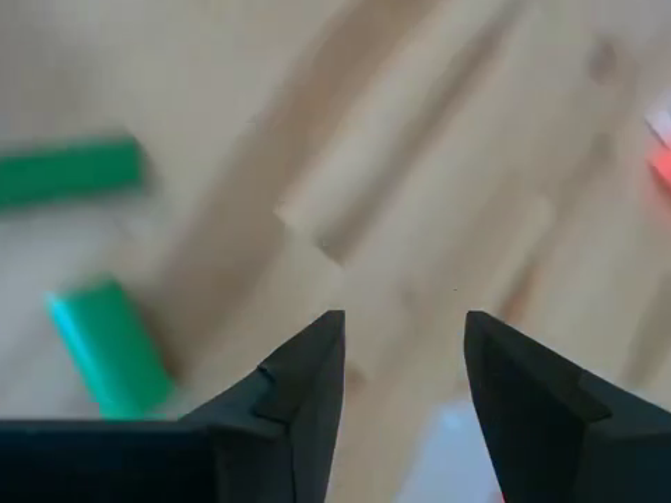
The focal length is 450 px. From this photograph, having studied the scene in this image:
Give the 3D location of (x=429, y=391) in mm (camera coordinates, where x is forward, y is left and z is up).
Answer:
(248, -53, -78)

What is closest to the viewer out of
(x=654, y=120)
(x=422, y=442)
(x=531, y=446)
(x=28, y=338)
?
(x=531, y=446)

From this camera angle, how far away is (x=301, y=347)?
0.276 ft

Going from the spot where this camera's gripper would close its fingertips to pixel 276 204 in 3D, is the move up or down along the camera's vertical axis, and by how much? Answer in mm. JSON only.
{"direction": "up", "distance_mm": 45}

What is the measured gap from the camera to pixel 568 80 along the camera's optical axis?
0.944 feet

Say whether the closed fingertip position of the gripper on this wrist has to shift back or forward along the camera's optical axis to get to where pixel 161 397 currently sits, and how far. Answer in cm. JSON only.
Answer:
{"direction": "forward", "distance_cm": 9.4}

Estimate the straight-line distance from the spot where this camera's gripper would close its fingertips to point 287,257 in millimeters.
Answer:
140

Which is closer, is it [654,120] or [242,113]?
[242,113]

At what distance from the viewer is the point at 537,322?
0.265 m

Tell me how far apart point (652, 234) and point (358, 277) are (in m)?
0.207

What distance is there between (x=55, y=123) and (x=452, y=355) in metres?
0.235

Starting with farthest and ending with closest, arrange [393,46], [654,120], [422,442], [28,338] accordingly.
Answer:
1. [654,120]
2. [393,46]
3. [422,442]
4. [28,338]

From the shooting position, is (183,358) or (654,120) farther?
(654,120)

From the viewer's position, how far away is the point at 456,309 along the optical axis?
0.838ft

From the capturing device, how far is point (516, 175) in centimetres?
27.2

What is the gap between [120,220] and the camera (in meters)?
0.227

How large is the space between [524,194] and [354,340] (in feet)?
0.454

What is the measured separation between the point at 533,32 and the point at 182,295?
268 millimetres

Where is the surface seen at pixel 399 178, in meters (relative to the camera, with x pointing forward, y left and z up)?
(0.257, -0.037, 0.042)

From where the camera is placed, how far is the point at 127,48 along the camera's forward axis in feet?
0.776

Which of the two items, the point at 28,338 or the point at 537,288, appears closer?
the point at 28,338

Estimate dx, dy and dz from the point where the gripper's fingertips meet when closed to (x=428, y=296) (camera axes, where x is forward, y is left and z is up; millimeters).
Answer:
(145, -34, -6)

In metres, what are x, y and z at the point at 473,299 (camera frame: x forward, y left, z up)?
(0.258, -0.080, -0.028)

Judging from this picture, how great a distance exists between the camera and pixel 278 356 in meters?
0.080

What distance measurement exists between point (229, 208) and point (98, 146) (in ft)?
0.213

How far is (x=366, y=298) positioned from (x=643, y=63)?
0.261 m

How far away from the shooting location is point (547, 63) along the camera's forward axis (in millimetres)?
286
